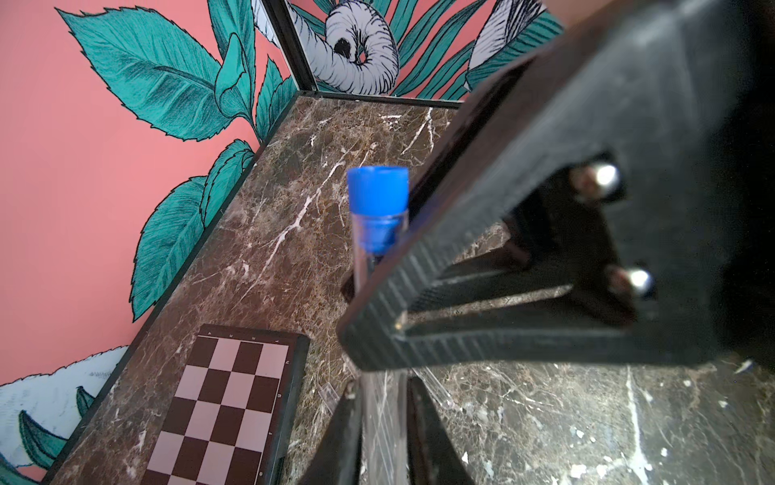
- At what distance from the camera does the chessboard near x=226, y=412 appear?
A) 30 cm
B) 44 cm
C) 20 cm
D) 14 cm
- A) 30 cm
- Move the jaws to point at the chessboard near x=226, y=412: how far each way?
A) right 17 cm and down 21 cm
B) left 17 cm and down 21 cm
C) right 17 cm and up 21 cm
D) left 17 cm and up 21 cm
- B) left 17 cm and down 21 cm
